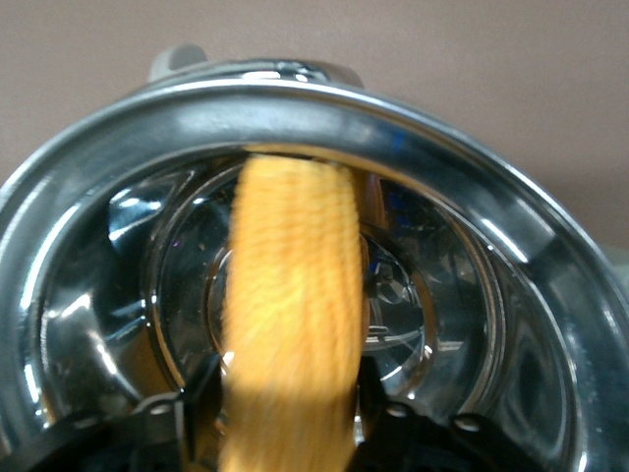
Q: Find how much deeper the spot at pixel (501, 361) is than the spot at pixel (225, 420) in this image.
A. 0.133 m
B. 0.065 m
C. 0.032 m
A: C
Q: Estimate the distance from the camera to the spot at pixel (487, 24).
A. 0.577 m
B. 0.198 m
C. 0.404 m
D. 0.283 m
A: B
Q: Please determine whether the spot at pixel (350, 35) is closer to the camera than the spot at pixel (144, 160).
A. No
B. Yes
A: A
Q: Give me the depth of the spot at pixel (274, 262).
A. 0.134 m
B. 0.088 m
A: A
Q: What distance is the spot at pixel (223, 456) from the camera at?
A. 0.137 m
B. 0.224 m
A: A
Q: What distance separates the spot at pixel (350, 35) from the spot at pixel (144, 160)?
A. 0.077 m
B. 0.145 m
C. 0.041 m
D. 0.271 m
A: B
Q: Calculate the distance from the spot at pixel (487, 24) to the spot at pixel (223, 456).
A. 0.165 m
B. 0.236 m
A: B
